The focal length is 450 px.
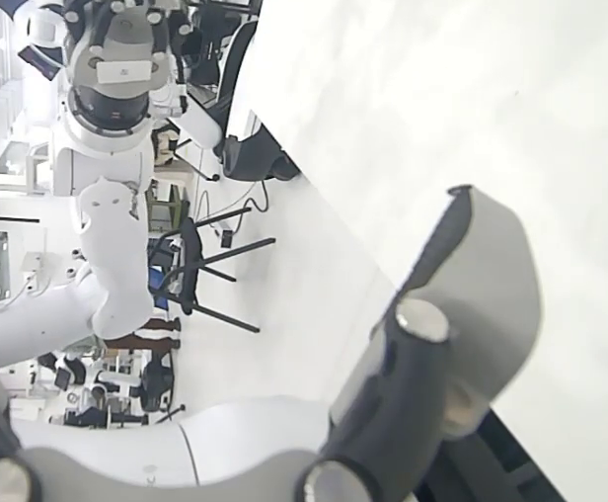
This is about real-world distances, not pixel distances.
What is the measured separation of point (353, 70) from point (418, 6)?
0.086 m

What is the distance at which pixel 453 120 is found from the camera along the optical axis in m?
0.281

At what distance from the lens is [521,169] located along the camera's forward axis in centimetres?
24.1

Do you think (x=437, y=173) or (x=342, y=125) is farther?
(x=342, y=125)

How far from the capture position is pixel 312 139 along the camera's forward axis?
0.459m

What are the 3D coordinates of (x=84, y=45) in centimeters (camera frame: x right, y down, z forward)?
(-14.4, -13.5, 25.1)

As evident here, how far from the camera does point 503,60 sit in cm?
24.8

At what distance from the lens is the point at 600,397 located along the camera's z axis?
208 mm

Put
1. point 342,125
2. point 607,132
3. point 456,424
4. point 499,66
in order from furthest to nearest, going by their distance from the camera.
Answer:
point 342,125
point 499,66
point 607,132
point 456,424

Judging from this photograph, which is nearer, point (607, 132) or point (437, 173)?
point (607, 132)

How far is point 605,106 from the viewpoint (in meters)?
0.205

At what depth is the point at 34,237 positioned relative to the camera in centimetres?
446.2

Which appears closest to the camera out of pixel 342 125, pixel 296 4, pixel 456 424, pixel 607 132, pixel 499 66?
pixel 456 424

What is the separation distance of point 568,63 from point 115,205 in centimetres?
35.9

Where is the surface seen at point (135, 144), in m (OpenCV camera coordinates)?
(-0.146, -0.092, 0.353)

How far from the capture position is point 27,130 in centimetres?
472.7

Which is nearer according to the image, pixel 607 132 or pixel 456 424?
pixel 456 424

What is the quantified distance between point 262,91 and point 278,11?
108 millimetres

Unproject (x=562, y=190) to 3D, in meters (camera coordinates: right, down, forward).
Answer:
(0.109, -0.029, 0.222)

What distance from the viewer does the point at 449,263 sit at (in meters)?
0.094

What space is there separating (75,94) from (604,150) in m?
0.331

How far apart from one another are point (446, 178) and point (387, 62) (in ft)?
0.374

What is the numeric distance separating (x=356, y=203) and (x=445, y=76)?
12.3 cm
